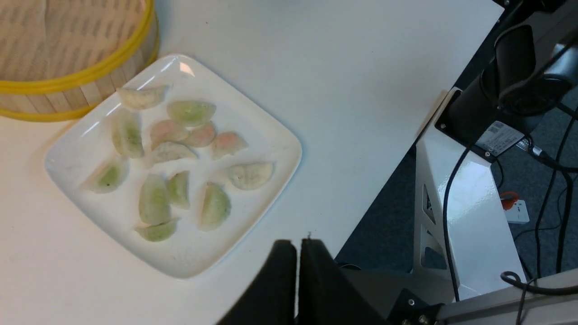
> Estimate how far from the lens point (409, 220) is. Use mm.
~1347 millimetres
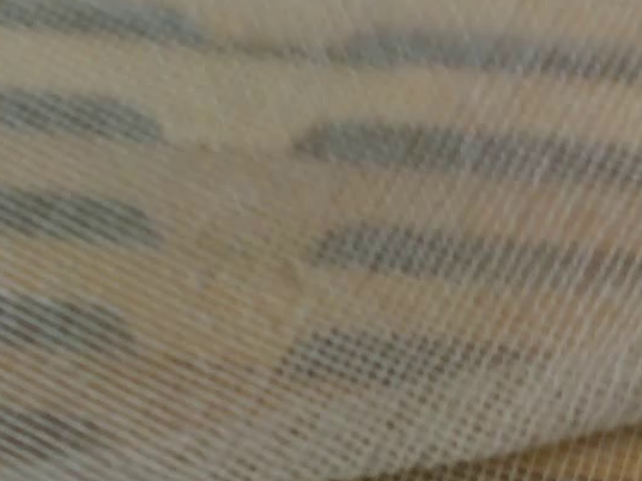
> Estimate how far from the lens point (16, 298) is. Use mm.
~133 millimetres
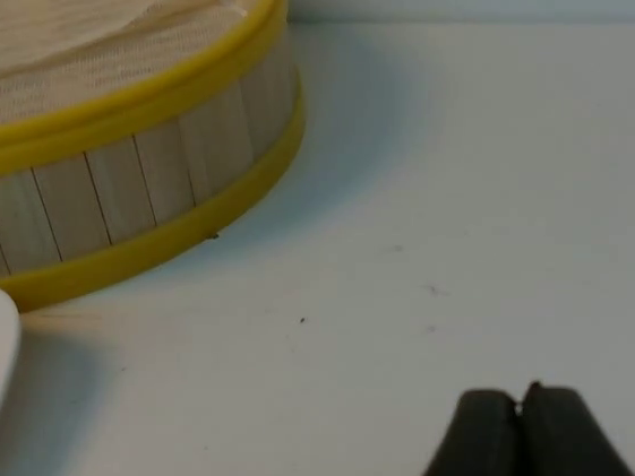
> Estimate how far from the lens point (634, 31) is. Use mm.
~539 millimetres
